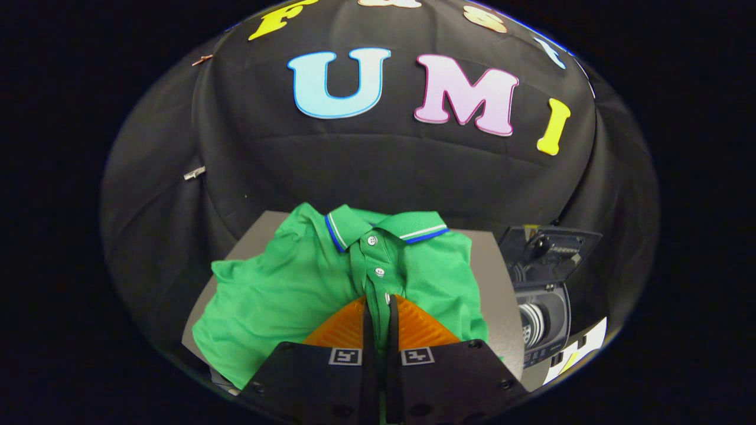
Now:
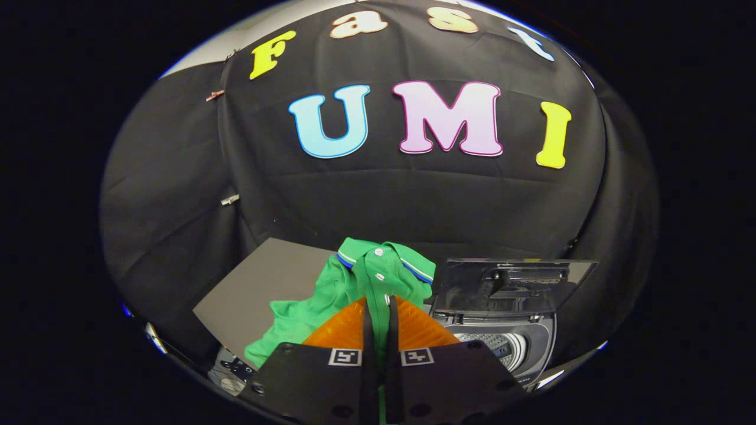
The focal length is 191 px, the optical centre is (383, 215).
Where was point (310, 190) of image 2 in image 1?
[297, 157]
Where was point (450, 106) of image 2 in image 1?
[472, 84]
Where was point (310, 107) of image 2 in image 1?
[316, 63]
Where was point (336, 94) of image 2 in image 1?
[352, 53]
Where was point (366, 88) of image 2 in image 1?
[387, 53]
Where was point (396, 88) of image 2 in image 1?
[420, 58]
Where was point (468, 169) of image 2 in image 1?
[478, 144]
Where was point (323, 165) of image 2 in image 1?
[320, 126]
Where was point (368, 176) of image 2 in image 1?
[372, 142]
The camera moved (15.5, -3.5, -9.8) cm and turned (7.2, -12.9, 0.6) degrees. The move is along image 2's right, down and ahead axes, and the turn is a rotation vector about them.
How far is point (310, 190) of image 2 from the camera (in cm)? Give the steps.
Same point in image 1: (297, 157)
Lens distortion: too large to triangulate
Depth ≈ 79.2 cm
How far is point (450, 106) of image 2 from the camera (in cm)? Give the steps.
Same point in image 1: (472, 84)
Lens distortion: too large to triangulate
Depth ≈ 50.7 cm
